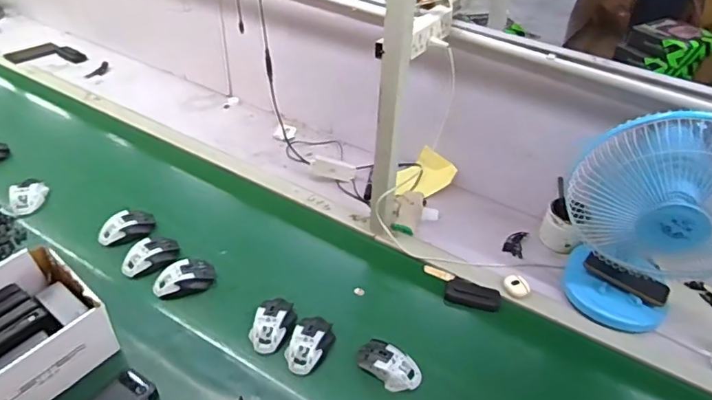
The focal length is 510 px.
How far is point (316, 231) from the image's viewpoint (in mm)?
1143

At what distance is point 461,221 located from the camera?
4.050ft

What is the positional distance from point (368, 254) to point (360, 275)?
60 millimetres

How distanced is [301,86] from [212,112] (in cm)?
28.9

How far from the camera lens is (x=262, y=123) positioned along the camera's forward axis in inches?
59.62

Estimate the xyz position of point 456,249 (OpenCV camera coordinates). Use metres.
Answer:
(0.231, 0.113, 1.160)

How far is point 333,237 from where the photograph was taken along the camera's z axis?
1.134 m

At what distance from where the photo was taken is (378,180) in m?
1.071

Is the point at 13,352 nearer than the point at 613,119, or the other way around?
the point at 13,352

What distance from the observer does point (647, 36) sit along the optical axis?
4.510 feet

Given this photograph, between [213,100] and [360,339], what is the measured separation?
0.971m

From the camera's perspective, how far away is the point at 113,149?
4.597 feet

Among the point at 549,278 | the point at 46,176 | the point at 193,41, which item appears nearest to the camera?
the point at 549,278

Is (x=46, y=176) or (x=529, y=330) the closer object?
(x=529, y=330)

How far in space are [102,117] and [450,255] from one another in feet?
3.543

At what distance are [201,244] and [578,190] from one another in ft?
2.535

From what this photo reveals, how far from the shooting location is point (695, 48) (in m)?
1.340

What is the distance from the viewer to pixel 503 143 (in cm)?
117.8

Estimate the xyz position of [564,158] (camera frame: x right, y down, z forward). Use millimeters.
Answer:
(466, -93, 1124)

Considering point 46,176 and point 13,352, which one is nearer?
point 13,352

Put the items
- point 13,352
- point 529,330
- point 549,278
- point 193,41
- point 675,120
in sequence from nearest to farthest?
point 675,120 → point 13,352 → point 529,330 → point 549,278 → point 193,41

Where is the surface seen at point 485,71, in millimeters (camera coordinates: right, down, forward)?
(277, -275, 1089)

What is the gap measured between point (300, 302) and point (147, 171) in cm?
59.1
